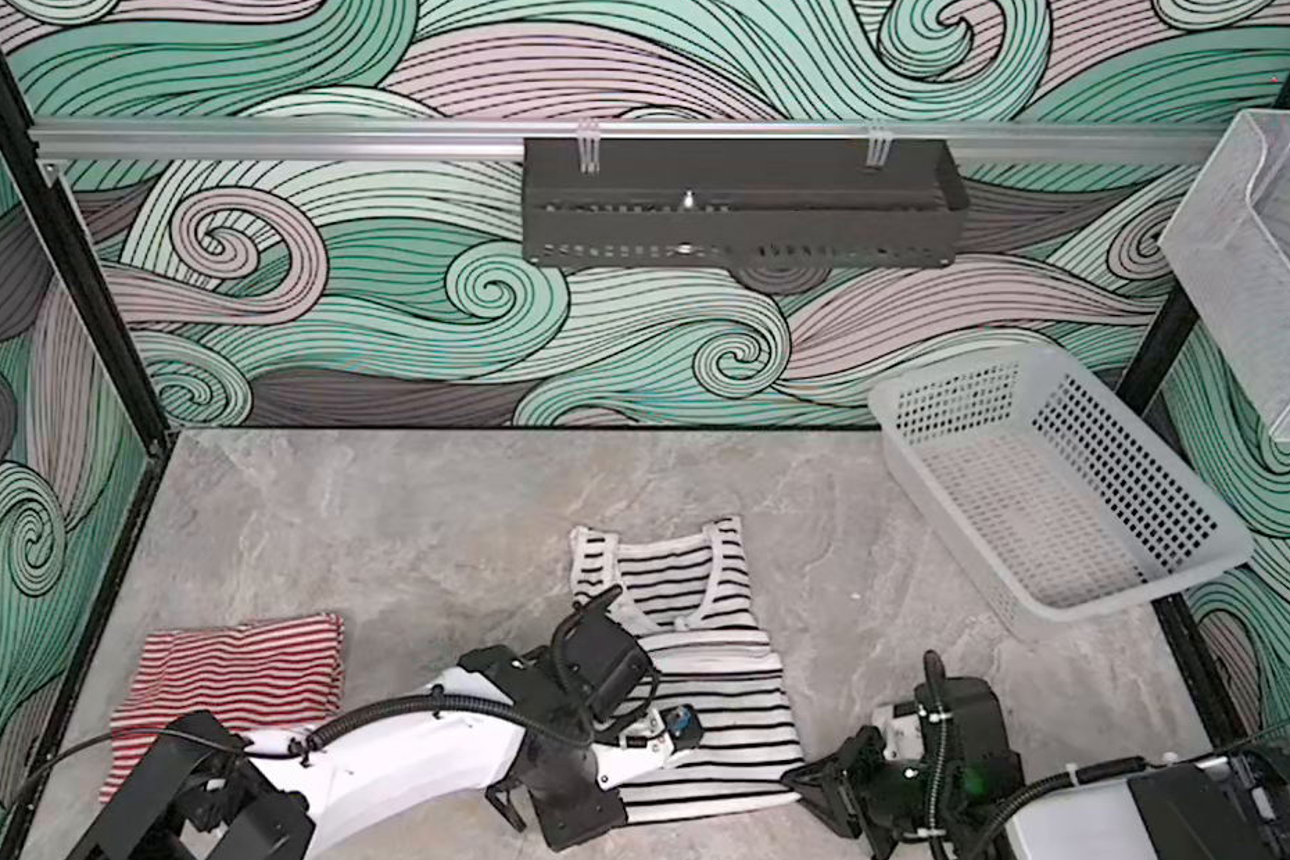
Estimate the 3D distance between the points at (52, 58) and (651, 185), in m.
0.564
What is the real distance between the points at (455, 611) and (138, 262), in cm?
51.3
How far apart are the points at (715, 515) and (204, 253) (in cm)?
62.9
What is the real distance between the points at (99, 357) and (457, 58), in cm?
54.3
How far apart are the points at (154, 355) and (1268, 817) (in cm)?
114.1
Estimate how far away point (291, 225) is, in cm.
106.7
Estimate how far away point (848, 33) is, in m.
0.910
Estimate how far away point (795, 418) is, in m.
1.269
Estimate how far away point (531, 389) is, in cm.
123.1
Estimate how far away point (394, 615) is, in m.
1.060
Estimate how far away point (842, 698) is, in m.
1.000
